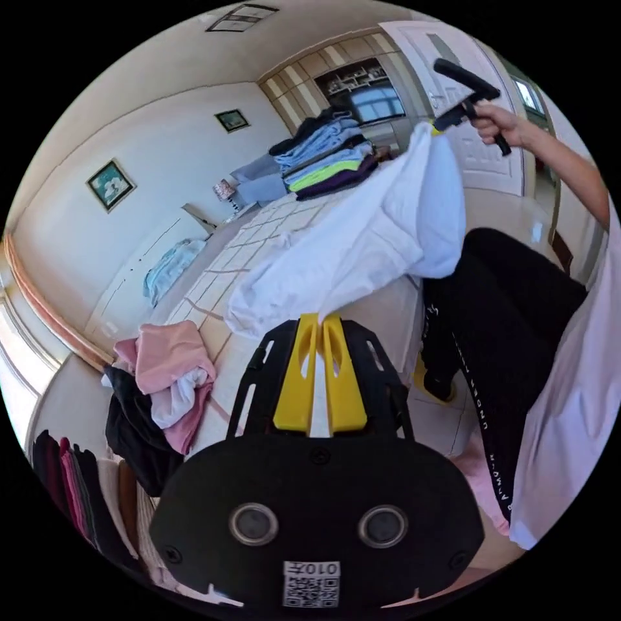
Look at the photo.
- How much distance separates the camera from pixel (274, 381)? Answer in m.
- Roughly 0.077 meters.
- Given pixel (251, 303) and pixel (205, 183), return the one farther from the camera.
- Pixel (205, 183).
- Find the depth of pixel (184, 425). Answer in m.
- Roughly 0.227 meters.
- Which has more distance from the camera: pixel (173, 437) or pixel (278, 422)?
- Pixel (173, 437).
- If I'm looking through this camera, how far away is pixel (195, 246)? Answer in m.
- Roughly 1.416 meters.
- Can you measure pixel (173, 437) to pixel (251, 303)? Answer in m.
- Roughly 0.294 meters.
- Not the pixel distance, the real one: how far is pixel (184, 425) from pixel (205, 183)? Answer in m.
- Roughly 2.603 meters.
